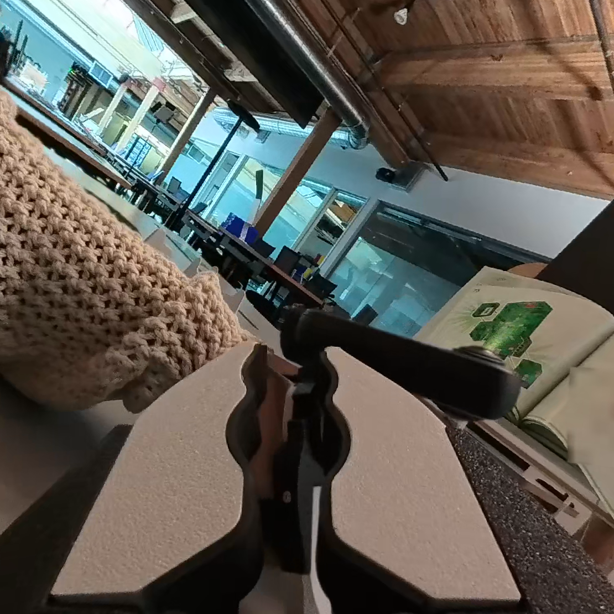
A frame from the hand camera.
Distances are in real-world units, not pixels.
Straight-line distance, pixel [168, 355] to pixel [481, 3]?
472.5 centimeters
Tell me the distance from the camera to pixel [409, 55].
525.4 centimeters
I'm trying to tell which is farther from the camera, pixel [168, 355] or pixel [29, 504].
Pixel [168, 355]
